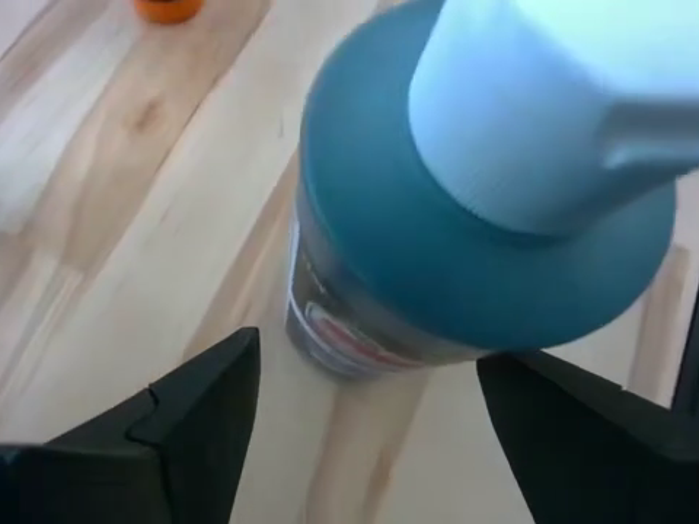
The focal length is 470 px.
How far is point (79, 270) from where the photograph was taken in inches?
6.91

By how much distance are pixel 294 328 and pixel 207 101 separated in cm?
11.0

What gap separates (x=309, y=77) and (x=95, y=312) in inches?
5.29

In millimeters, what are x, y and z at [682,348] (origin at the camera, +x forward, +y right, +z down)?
(203, 140, 37)

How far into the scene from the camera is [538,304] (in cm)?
6.8

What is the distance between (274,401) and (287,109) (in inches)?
4.85

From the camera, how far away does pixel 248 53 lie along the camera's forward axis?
0.211 metres

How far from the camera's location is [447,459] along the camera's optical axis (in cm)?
17.8

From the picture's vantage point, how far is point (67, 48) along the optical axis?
0.199m

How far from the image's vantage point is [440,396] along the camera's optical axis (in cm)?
18.3

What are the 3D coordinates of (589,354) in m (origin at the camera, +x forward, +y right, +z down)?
(0.197, 0.098, 0.038)

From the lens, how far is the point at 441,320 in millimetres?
67

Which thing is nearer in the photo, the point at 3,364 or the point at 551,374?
the point at 551,374

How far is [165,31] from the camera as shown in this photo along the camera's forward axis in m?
0.208

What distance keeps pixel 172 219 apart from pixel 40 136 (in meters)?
0.066

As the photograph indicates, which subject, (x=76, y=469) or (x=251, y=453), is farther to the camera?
(x=251, y=453)

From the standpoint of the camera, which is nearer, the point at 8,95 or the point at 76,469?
the point at 76,469

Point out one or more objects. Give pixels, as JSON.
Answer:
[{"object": "teal-shouldered bottle", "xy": [471, 219]}]
